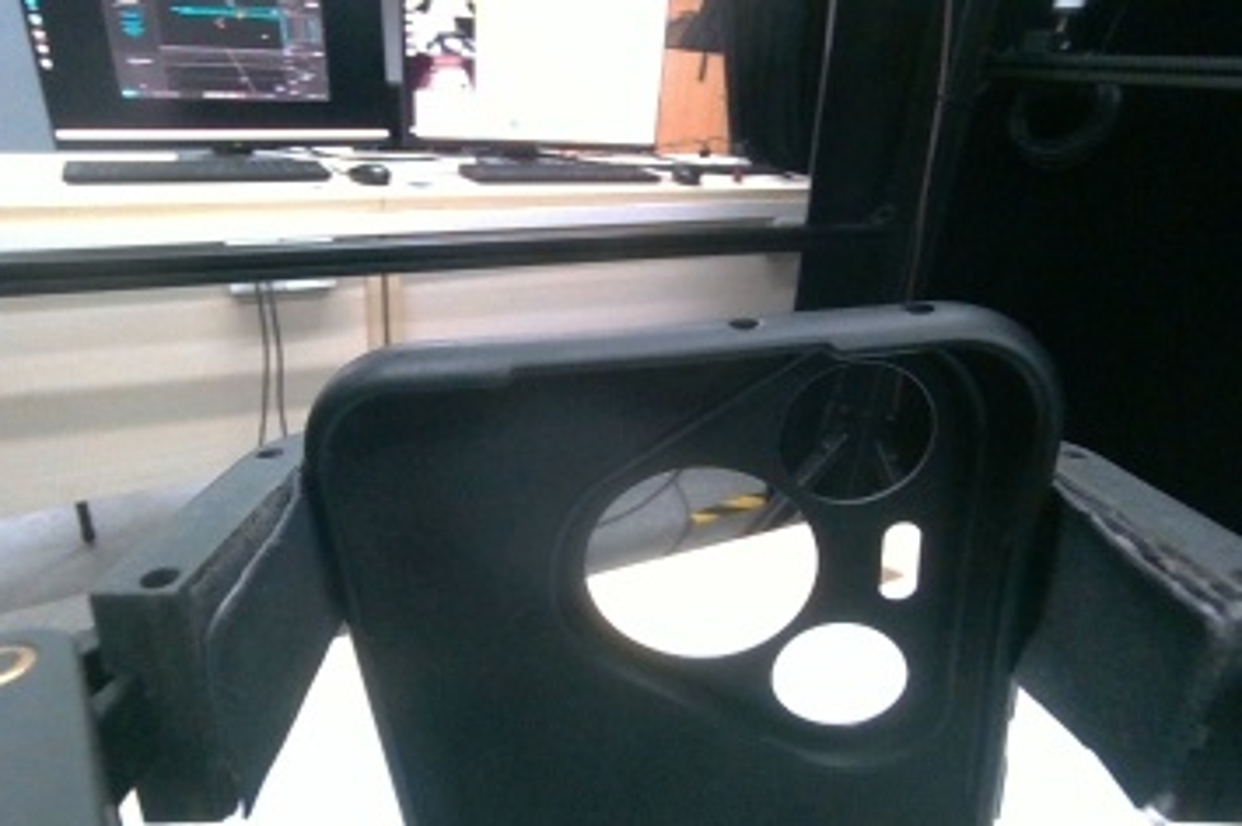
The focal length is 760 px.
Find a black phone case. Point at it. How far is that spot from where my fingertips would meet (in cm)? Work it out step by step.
Where the fingertips would meet: at (655, 463), depth ≈ 11.2 cm
Black phone case: at (565, 733), depth ≈ 8.9 cm
Ahead = object depth − fingertip depth = 8.9 − 11.2 = -2.3 cm
Right of the fingertips ≈ -1.3 cm
Down from the fingertips ≈ 3.1 cm
Distance = √(ahead² + right² + down²) = √((-2.3)² + (-1.3)² + 3.1²) = 4.1 cm
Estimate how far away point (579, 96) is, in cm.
174.8
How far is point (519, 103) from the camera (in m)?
1.69
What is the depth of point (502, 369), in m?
0.08
